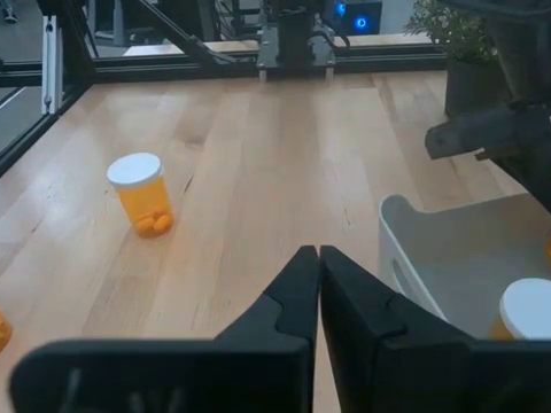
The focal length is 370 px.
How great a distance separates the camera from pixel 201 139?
0.473 m

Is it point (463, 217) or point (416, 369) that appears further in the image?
point (463, 217)

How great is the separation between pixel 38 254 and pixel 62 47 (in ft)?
1.304

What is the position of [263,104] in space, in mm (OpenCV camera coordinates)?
(-17, -146, 535)

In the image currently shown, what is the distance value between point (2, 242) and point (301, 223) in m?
0.281

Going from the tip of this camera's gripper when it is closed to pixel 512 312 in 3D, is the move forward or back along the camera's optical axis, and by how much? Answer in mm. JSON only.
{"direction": "forward", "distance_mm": 82}

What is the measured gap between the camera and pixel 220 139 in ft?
1.542

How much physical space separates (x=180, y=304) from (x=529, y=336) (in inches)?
8.87

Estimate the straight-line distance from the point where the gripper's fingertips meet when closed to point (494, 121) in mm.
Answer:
183

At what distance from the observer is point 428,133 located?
0.259m

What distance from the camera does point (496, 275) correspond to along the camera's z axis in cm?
28.7

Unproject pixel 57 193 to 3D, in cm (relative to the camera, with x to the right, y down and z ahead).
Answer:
(-23.6, -1.4, 40.4)

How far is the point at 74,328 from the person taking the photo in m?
0.274

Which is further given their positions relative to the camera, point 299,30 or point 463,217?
point 299,30

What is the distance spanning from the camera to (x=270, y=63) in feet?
1.939

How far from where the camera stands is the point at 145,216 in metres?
0.335

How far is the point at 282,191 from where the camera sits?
15.05 inches

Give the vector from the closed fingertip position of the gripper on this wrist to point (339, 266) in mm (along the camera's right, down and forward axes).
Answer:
(3, -4, -20)

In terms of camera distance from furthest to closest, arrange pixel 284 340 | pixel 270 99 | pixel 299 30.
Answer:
pixel 299 30 → pixel 270 99 → pixel 284 340

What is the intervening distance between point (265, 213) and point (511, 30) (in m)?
0.238

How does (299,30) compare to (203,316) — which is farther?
(299,30)

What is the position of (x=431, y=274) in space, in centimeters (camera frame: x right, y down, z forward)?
(12.4, 5.4, 29.2)

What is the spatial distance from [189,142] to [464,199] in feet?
1.049

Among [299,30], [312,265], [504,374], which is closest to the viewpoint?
[504,374]

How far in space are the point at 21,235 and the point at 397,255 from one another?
0.343 m

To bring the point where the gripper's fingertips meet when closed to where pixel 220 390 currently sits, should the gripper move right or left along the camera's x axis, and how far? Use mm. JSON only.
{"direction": "left", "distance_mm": 18}

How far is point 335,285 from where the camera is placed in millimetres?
84
